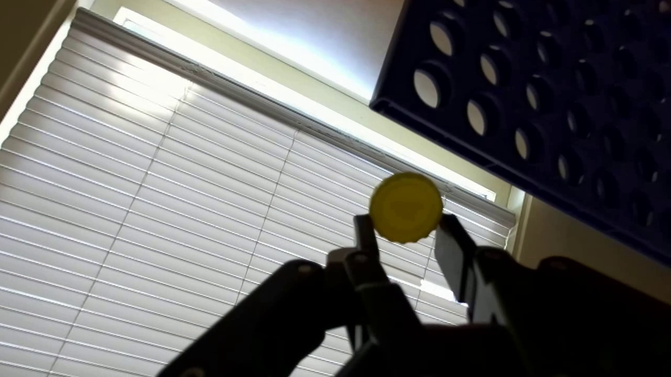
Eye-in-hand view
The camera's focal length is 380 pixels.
Pixel x=613, y=66 farther than pixel x=323, y=337 by (centimetres)?

Estimated 13.5 cm.

Estimate how far from the lens pixel x=478, y=27 is. (in centimetres)

Roughly 21.4 cm.

does pixel x=57, y=213 sit further than 25 cm away from the lens

yes

